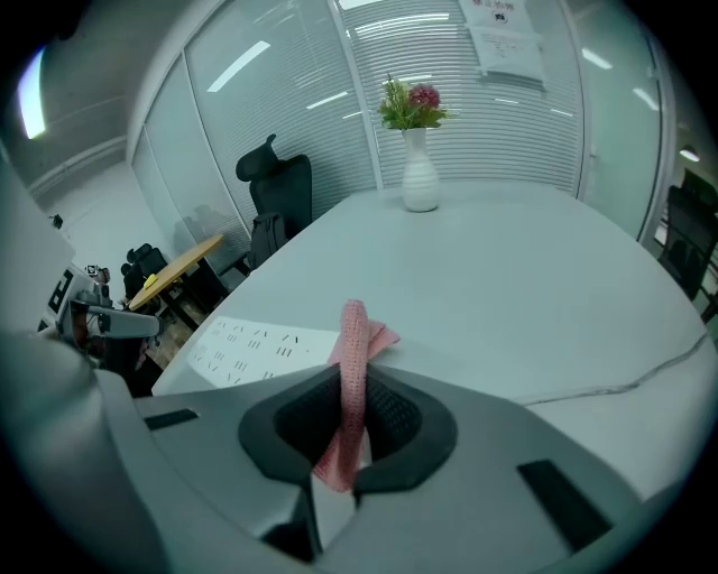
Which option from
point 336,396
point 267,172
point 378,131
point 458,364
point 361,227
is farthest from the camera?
point 267,172

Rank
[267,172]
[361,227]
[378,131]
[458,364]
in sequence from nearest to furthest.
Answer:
1. [458,364]
2. [361,227]
3. [378,131]
4. [267,172]

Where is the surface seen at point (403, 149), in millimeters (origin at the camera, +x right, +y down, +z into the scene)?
(221, -615, 649)

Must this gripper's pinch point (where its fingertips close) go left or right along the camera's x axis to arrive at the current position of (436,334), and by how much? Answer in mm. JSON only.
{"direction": "right", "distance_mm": 87}

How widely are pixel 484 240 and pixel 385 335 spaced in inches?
10.51

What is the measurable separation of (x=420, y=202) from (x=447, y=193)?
22.4 cm

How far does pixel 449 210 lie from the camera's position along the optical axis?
0.389 m

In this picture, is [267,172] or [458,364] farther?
[267,172]

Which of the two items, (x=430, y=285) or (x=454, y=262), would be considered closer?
(x=430, y=285)

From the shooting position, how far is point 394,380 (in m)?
0.081

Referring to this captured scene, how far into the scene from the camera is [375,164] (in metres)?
0.719

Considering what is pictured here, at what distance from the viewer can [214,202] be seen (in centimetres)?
116.0

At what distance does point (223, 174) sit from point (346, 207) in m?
1.153

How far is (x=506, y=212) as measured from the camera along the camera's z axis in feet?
1.052

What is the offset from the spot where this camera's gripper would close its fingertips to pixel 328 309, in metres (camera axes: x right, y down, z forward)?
(-0.029, -0.018, 0.111)

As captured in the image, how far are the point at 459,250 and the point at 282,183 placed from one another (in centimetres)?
91.3

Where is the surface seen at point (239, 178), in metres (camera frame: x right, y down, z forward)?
(-0.667, -0.600, 0.774)

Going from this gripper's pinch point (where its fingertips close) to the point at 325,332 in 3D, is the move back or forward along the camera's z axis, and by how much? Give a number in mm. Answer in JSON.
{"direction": "forward", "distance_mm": 50}

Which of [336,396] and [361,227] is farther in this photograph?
[361,227]

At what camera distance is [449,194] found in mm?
497

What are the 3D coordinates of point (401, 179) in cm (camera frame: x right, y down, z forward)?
(22.3, -50.2, 73.9)

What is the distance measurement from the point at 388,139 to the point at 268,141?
0.547 m

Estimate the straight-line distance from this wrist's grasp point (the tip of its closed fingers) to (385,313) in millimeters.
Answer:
95

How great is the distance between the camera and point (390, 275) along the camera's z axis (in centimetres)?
24.1

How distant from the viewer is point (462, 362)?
12.6 cm

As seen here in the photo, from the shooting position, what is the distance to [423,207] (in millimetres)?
397

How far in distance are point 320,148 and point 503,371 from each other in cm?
105.4
